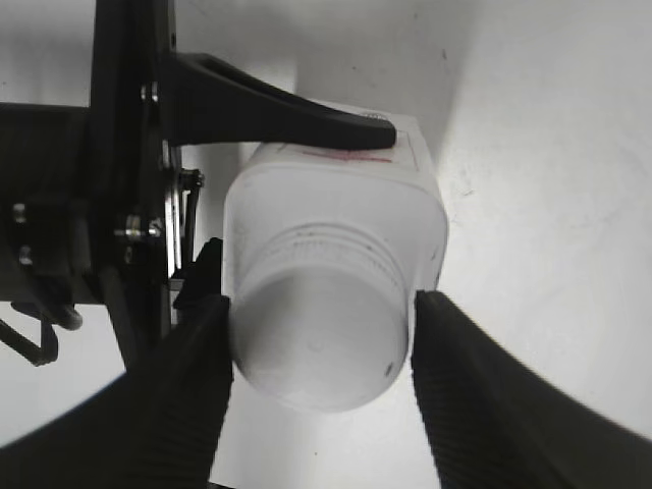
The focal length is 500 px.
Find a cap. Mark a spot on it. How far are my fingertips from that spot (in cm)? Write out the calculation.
Where the fingertips would meet: at (323, 330), depth ≈ 12.1 cm
Cap: at (318, 341), depth ≈ 10.7 cm
Forward = object depth - fingertip depth = 10.7 - 12.1 = -1.4 cm
Right of the fingertips ≈ -0.1 cm
Down from the fingertips ≈ -0.1 cm
Straight-line distance = √(forward² + right² + down²) = √((-1.4)² + (-0.1)² + (-0.1)²) = 1.4 cm
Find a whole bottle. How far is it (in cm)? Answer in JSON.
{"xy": [336, 246], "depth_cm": 10.9}
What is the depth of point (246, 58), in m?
0.210
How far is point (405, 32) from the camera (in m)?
0.193
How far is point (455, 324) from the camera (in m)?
0.099
